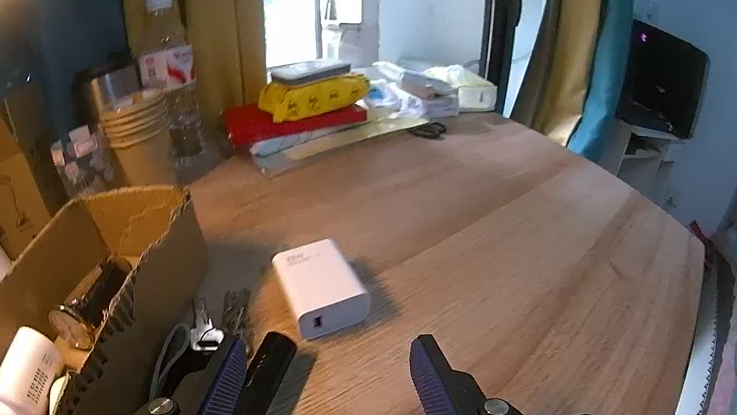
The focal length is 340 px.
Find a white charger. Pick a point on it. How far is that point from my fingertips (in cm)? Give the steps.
Where the fingertips would meet: at (329, 343), depth ≈ 12.9 cm
White charger: at (322, 288), depth ≈ 20.4 cm
Forward = object depth - fingertip depth = 20.4 - 12.9 = 7.5 cm
Right of the fingertips ≈ -0.4 cm
Down from the fingertips ≈ -1.3 cm
Total distance = √(forward² + right² + down²) = √(7.5² + (-0.4)² + (-1.3)²) = 7.6 cm
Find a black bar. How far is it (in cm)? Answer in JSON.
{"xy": [262, 397], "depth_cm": 16.4}
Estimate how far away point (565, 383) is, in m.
0.164
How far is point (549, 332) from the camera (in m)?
0.194
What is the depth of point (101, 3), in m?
0.250
